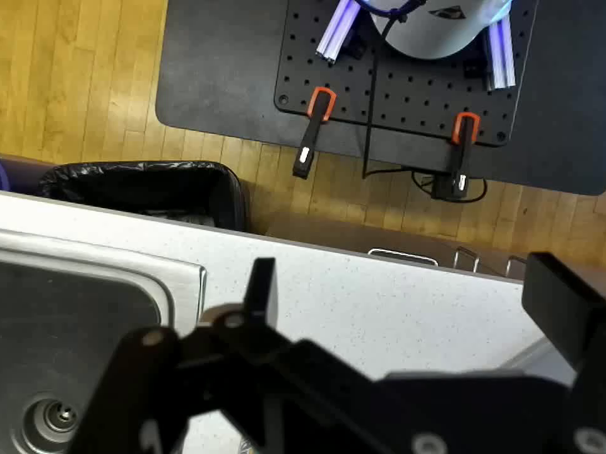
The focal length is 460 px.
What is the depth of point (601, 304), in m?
0.127
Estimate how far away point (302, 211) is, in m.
1.420
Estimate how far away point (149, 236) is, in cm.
55.7
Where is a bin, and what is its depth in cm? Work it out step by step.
Location: (159, 188)
Edges: (54, 167), (244, 199)
Apparent size = √((244 - 54)² + (199 - 167)²) = 193 px
Actual size ≈ 35.8 cm
Distance = focal length × actual size / apparent size = 460 × 35.8 / 193 = 85.3 cm
